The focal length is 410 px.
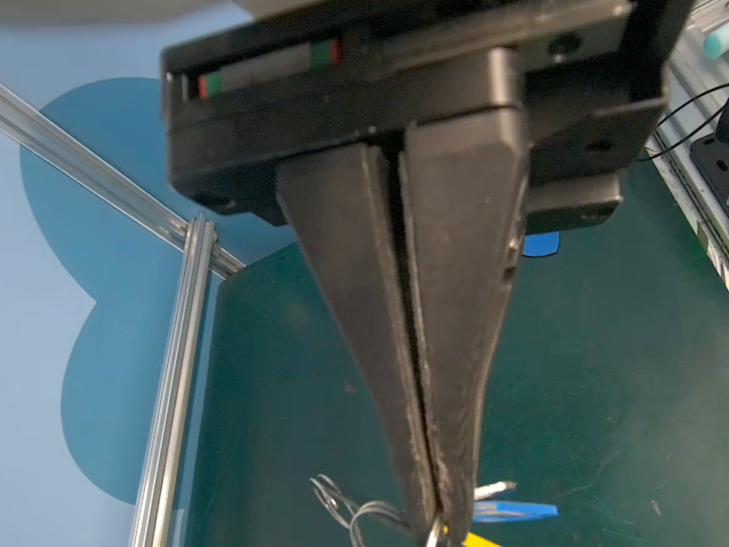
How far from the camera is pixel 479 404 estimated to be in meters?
0.079

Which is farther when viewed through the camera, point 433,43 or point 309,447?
point 309,447

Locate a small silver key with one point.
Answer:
[496, 488]

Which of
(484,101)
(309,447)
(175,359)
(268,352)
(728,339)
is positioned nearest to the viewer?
(484,101)

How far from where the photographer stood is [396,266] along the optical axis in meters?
0.081

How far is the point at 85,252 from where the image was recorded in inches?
24.51

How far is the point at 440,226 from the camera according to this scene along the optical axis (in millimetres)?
73

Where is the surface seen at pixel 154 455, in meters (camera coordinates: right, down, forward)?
(-0.264, 0.220, 0.533)

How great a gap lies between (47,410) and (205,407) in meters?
0.203

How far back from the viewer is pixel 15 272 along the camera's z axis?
0.546 meters

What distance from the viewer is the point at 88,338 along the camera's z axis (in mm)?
578

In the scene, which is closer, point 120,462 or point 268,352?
point 120,462

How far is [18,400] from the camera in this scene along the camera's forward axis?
49.0cm

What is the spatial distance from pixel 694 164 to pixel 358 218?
51.1 cm

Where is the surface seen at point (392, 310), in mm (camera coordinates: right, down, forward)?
(6, 7, 80)

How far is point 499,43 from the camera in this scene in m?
0.074

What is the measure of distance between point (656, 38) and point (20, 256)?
0.669 m

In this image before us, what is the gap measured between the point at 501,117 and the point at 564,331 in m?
0.404
